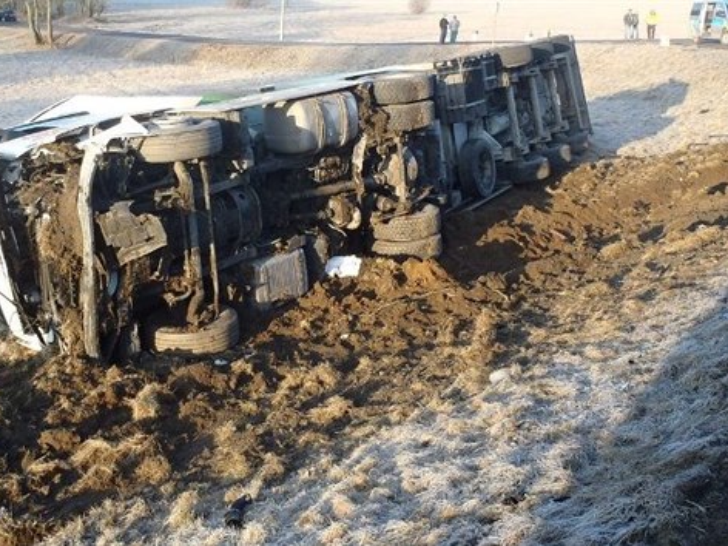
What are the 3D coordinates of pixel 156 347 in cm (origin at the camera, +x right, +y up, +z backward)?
(-173, -63, -745)

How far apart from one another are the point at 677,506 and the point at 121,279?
466 cm

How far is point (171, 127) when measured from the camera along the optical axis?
23.9 ft

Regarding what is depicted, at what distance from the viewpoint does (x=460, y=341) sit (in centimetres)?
762

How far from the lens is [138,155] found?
7.20m

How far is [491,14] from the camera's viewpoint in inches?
2659

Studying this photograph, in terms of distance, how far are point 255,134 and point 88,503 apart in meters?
4.21

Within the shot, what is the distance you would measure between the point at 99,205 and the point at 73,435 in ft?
5.98

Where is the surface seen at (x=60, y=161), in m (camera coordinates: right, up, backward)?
(-2.41, 0.89, -7.05)

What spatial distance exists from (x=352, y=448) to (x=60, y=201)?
9.91 ft

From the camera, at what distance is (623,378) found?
6260 mm

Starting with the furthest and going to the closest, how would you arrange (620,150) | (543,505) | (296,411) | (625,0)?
(625,0) > (620,150) > (296,411) > (543,505)

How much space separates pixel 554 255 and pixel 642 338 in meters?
3.01

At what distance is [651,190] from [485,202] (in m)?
2.55

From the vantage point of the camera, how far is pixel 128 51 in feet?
143

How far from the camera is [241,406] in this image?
663cm

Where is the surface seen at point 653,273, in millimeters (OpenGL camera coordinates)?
(2753, -7, -8745)

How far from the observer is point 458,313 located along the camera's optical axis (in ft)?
26.9

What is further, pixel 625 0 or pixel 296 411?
pixel 625 0

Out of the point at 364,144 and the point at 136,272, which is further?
the point at 364,144

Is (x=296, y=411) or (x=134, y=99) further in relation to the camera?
(x=134, y=99)

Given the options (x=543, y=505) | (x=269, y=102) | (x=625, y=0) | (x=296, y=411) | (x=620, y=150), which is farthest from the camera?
(x=625, y=0)

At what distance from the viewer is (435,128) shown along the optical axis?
34.6 feet
